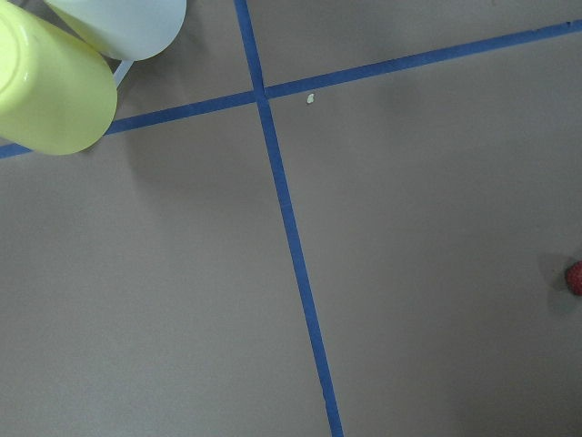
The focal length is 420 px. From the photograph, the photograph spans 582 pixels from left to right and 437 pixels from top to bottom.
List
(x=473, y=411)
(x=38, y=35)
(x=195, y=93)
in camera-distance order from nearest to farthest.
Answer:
(x=38, y=35) → (x=195, y=93) → (x=473, y=411)

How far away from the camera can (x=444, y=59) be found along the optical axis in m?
0.347

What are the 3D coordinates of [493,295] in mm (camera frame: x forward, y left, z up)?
(360, -172, -63)

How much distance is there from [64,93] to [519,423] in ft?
1.394

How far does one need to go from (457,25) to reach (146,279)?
33.0 centimetres

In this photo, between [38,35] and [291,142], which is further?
[291,142]

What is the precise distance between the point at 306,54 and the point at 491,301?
0.849 feet

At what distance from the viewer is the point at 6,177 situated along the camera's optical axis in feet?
1.115

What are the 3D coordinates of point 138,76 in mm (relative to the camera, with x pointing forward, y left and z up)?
(340, 123, 116)

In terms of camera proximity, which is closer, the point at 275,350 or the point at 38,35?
the point at 38,35

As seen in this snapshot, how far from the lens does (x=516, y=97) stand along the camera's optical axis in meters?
0.351

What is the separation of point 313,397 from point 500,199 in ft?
0.753

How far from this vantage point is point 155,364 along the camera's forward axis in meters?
0.353

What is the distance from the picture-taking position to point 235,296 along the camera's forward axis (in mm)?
352

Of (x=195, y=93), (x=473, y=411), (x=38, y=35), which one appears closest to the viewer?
(x=38, y=35)

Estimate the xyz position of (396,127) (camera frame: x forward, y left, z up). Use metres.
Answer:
(0.349, -0.086, 0.078)

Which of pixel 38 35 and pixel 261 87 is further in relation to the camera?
pixel 261 87

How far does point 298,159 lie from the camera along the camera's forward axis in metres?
0.348

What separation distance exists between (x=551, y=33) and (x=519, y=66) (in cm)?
3.9

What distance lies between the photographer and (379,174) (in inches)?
13.81

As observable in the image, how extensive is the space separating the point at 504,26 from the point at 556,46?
0.158ft

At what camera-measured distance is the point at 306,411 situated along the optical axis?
0.359 m

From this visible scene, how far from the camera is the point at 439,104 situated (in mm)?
349
